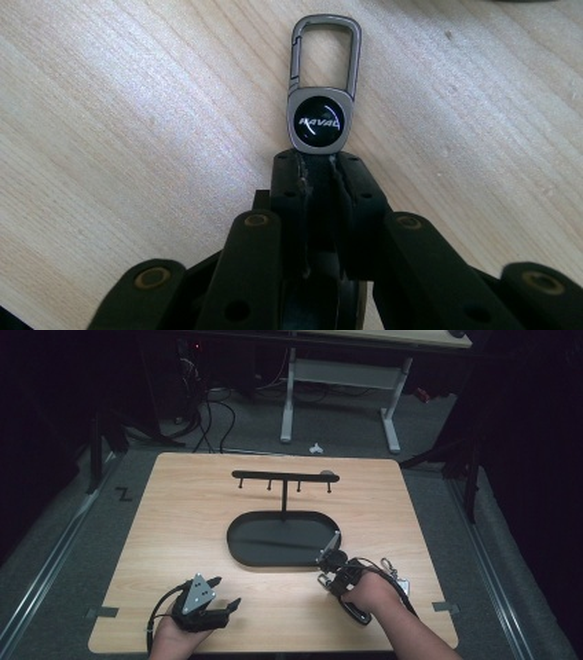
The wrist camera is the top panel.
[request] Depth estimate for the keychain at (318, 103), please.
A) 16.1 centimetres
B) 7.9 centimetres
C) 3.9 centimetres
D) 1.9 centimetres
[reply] B) 7.9 centimetres
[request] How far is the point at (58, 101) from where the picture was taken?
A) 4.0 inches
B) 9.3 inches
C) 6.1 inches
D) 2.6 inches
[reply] A) 4.0 inches
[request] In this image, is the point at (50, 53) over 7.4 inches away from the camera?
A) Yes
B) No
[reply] B) No
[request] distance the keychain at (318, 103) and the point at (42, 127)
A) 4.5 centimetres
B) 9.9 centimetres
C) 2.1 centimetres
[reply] B) 9.9 centimetres
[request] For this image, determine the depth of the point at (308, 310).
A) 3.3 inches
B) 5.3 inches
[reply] A) 3.3 inches
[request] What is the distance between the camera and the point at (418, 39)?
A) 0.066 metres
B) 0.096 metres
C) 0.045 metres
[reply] B) 0.096 metres
